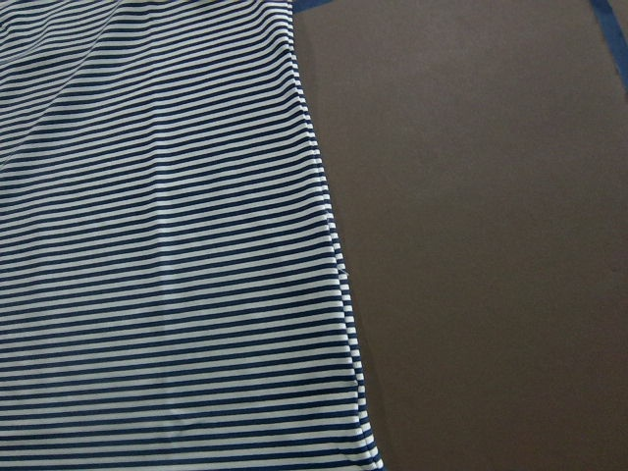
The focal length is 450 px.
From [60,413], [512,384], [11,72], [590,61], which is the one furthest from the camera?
[11,72]

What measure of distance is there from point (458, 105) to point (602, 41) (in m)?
0.089

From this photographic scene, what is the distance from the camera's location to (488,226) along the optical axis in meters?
0.257

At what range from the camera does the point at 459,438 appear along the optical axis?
237 millimetres

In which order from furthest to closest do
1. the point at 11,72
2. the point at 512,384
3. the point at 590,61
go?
the point at 11,72 > the point at 590,61 > the point at 512,384

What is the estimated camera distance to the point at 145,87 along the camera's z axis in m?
0.331

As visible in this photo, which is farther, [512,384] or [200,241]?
[200,241]

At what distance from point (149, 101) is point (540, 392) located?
1.016 ft

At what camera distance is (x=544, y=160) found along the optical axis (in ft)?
0.848

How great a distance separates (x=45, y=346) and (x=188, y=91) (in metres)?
0.198

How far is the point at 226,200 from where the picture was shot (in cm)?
29.4

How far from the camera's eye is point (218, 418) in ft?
0.862

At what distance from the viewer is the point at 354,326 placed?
0.851 feet

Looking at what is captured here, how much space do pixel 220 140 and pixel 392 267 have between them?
0.142 meters

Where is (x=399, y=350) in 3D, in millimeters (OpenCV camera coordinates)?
(47, 65, 254)

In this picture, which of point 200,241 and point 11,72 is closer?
point 200,241

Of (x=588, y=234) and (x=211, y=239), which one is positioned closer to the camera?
(x=588, y=234)

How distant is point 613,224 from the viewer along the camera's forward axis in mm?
243

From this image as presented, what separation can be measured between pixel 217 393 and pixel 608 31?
31.4 centimetres

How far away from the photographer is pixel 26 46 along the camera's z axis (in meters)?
0.364

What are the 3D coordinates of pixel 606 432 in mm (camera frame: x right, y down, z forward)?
(144, 98, 223)

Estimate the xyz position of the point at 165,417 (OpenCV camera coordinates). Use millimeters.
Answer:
(-89, 109, 270)

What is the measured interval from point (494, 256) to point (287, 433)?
0.151m
